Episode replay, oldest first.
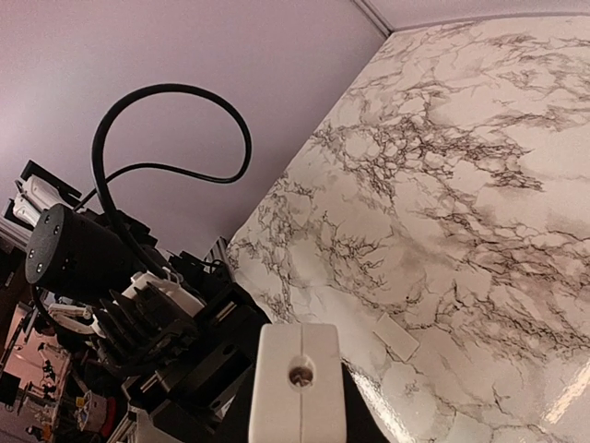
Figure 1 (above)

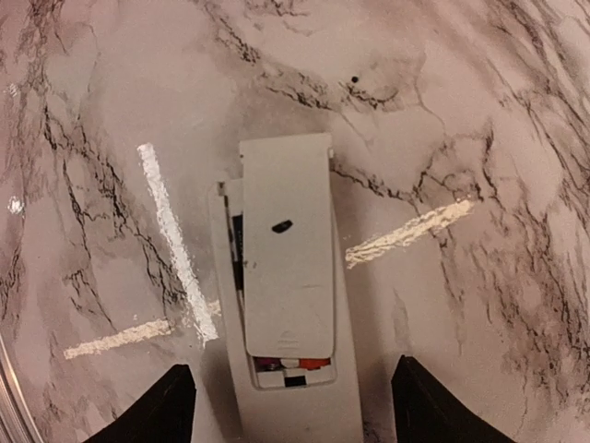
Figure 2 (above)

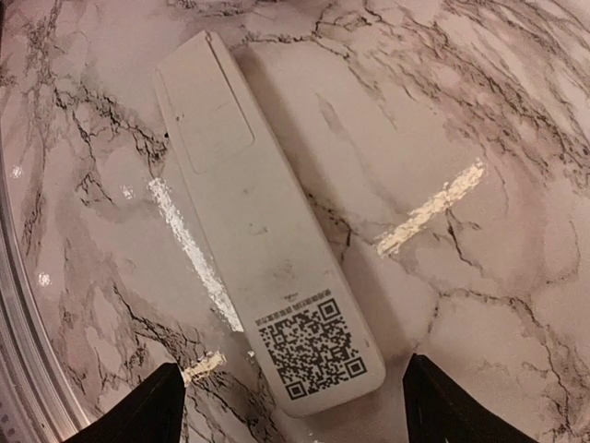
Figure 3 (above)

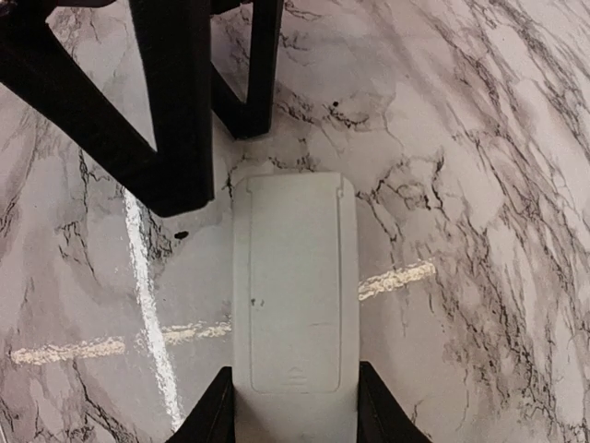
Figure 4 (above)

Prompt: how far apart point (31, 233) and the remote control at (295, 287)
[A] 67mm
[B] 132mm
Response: B

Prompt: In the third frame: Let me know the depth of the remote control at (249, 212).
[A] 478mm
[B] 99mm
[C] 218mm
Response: B

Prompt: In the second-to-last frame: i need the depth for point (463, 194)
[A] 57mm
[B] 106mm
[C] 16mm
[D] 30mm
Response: B

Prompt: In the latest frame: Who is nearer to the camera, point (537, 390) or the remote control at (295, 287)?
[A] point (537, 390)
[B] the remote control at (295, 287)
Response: B

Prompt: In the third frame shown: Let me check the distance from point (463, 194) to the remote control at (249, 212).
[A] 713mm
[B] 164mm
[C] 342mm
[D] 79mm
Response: D

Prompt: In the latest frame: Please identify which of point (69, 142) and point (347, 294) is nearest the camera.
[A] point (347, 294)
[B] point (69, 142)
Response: A

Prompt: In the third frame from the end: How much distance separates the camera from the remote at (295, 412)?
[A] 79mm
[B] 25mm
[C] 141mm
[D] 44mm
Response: A

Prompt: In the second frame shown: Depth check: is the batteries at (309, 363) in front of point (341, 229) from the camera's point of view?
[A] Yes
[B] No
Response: A

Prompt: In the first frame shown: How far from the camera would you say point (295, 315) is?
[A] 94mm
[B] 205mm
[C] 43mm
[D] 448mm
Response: D

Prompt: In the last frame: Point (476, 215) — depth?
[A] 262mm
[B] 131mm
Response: B

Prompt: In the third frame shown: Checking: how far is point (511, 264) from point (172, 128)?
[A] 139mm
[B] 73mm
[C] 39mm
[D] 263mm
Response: A

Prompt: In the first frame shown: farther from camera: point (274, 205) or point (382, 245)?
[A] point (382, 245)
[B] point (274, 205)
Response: B

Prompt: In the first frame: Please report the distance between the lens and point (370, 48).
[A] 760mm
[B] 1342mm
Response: A

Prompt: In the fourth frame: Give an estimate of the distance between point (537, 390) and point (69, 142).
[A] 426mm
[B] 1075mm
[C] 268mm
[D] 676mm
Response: C

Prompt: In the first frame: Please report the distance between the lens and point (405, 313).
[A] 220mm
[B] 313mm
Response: B

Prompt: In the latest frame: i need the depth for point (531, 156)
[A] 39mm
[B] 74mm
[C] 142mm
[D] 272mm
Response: C

